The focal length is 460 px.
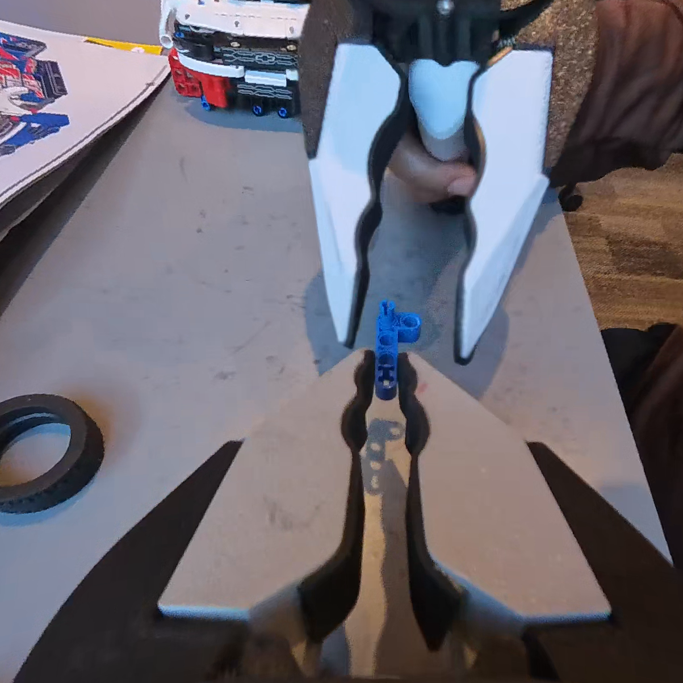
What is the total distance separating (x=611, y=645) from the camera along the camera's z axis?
5.2cm

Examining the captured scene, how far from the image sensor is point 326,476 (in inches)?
3.34

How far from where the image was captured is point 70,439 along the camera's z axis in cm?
17.2

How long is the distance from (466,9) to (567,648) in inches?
7.10

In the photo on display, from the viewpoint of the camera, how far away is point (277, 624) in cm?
6.2

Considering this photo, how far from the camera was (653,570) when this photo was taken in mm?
61

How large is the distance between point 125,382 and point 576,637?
19.3 centimetres

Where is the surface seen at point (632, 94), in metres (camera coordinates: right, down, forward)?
(0.158, -0.131, 0.251)

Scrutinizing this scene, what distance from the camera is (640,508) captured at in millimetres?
172

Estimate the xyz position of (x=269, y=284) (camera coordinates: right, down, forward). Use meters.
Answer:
(-0.034, -0.026, 0.240)

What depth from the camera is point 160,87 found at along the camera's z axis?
0.341 metres

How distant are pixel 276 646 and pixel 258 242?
223 millimetres

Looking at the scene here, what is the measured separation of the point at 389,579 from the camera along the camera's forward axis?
6.12 inches

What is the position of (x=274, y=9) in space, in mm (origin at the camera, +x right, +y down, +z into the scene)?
(-37, -194, 307)

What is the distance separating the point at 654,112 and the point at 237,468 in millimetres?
300

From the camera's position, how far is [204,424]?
0.192m

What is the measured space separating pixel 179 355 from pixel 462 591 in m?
0.177
